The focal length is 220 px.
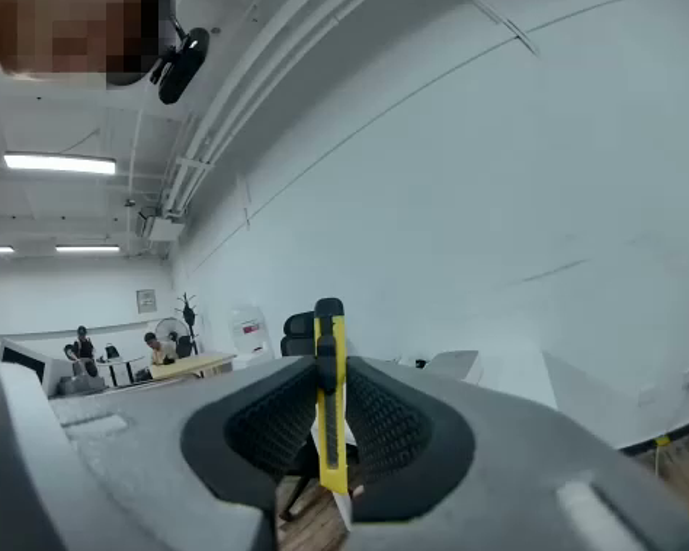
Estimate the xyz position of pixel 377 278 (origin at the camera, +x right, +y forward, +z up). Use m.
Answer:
(0.193, 1.291, -0.019)

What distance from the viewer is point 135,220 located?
127.36 inches

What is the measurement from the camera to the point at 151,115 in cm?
172.8

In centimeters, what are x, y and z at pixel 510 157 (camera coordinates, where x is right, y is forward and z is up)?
(76.3, 77.9, 51.2)

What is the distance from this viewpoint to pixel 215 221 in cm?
285.5

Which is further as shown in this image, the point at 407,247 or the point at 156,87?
the point at 156,87

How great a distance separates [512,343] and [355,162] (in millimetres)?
1328

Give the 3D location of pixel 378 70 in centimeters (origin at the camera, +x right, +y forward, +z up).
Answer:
(24.5, 109.6, 134.9)

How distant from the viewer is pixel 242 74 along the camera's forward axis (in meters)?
1.077

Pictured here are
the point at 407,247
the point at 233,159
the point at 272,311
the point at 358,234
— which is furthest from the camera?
the point at 233,159

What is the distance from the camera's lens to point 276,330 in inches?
79.94

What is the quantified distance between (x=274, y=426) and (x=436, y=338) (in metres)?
1.168

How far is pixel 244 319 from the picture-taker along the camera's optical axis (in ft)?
6.927

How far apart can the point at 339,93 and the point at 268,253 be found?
4.949 ft

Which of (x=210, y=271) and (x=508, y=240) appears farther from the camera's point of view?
(x=210, y=271)

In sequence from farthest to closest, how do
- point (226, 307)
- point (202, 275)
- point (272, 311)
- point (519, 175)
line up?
1. point (202, 275)
2. point (226, 307)
3. point (272, 311)
4. point (519, 175)

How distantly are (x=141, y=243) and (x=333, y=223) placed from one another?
5.909 metres

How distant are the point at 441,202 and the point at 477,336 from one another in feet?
2.202

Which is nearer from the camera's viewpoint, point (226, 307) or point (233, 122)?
point (233, 122)

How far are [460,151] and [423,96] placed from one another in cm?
41.6

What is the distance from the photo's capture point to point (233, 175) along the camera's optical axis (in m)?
2.423

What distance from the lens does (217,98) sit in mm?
1216

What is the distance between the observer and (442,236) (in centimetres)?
102.9
